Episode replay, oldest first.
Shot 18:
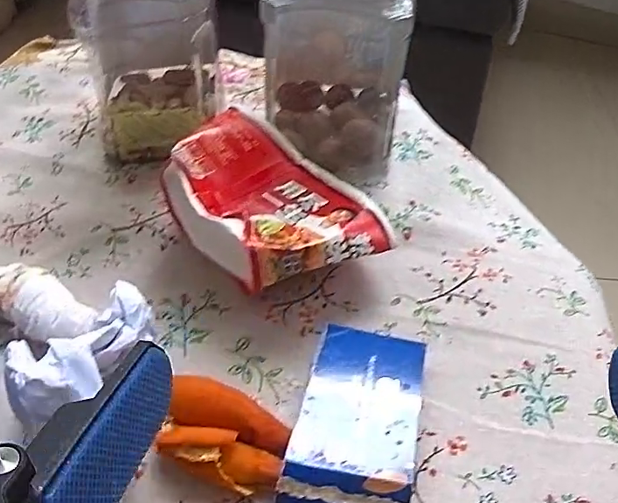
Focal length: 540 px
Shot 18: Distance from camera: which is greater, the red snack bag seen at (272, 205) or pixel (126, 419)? the red snack bag seen at (272, 205)
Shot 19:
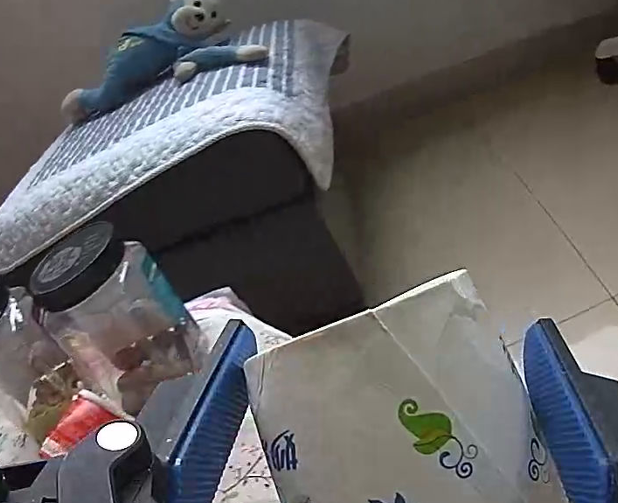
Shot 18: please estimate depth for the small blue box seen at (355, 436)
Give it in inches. ~9.0 inches
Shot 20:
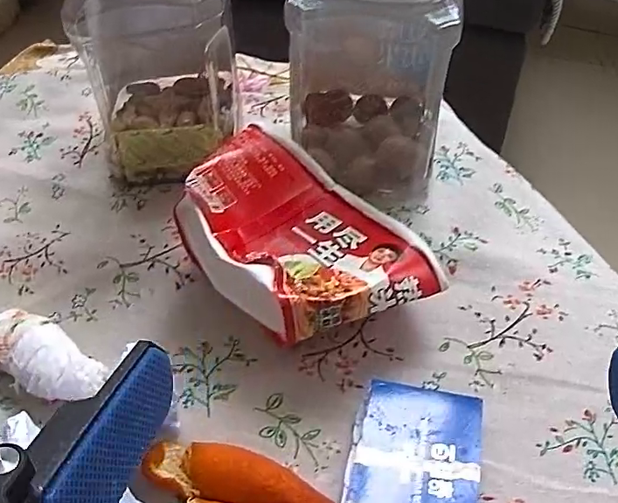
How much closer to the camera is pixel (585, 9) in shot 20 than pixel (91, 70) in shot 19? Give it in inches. 6.2 inches
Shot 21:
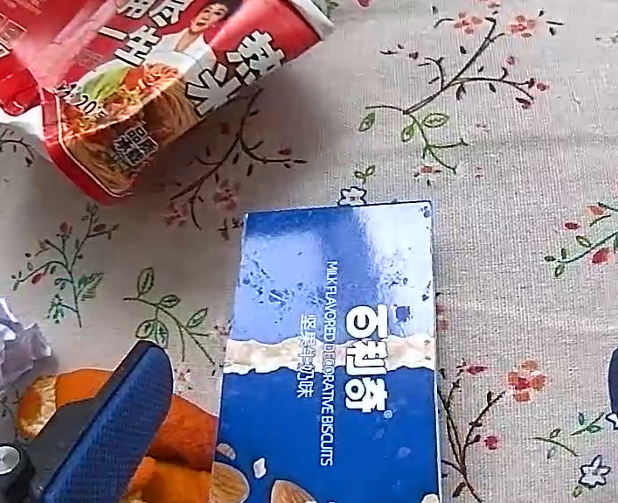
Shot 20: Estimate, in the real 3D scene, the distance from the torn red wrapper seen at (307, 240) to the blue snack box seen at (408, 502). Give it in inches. ~5.4 inches
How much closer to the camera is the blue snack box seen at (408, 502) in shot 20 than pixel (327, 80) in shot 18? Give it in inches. 5.1 inches
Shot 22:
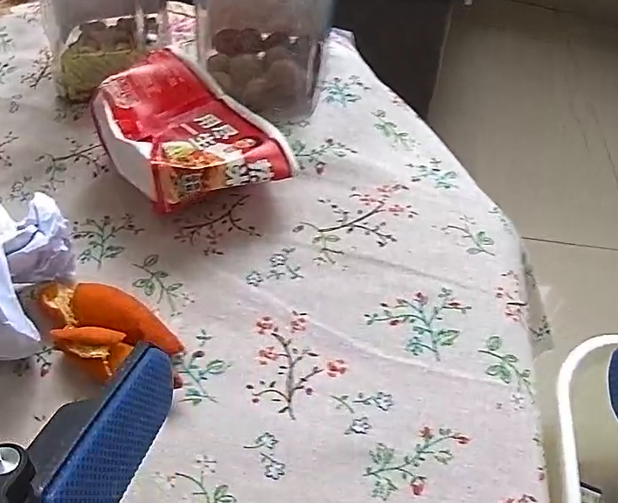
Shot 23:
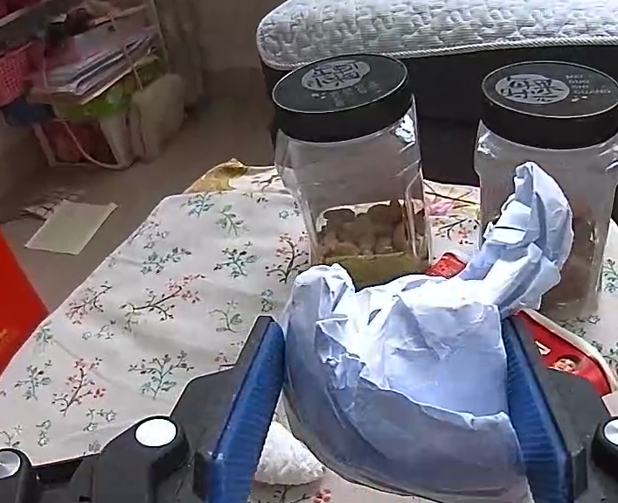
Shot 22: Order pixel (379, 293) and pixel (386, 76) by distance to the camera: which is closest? pixel (379, 293)
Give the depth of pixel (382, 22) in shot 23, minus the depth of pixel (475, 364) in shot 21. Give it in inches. 18.3 inches
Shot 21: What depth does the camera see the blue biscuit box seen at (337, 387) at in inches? ~5.0 inches
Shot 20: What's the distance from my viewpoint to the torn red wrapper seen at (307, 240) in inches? ~10.8 inches
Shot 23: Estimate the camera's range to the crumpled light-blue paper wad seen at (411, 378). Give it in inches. ~4.0 inches
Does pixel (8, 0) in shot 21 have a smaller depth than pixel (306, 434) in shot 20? yes
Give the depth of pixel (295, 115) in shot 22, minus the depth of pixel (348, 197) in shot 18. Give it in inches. 3.0 inches
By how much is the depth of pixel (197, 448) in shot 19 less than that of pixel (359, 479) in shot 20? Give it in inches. 4.6 inches
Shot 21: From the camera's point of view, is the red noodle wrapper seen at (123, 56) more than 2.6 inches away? yes
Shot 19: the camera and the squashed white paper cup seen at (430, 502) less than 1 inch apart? no
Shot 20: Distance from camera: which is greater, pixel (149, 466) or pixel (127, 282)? pixel (127, 282)
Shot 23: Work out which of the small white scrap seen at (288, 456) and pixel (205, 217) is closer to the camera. the small white scrap seen at (288, 456)
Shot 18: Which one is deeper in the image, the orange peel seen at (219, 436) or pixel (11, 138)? pixel (11, 138)
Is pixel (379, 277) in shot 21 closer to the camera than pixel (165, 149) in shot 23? yes
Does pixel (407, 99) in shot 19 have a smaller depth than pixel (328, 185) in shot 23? no
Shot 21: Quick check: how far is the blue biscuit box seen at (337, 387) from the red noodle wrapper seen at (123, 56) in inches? ~4.7 inches
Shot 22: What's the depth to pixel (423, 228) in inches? ~13.2 inches
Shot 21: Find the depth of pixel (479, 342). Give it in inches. ~5.7 inches
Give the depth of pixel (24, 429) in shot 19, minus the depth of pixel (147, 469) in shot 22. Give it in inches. 9.6 inches
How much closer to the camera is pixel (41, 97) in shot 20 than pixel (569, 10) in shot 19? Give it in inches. 28.6 inches
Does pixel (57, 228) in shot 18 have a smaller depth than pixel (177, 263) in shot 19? yes
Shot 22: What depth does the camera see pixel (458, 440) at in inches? ~9.8 inches
